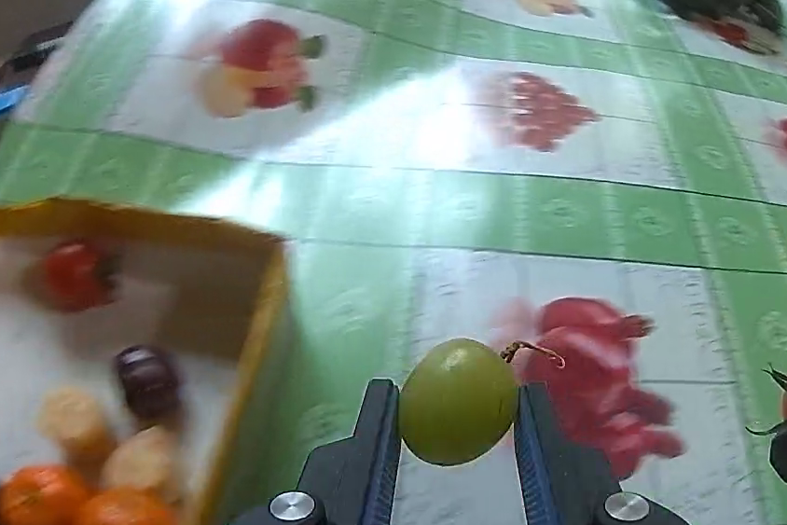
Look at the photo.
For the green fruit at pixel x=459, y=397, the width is 26 millimeters.
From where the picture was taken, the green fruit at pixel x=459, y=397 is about 111 millimeters away.
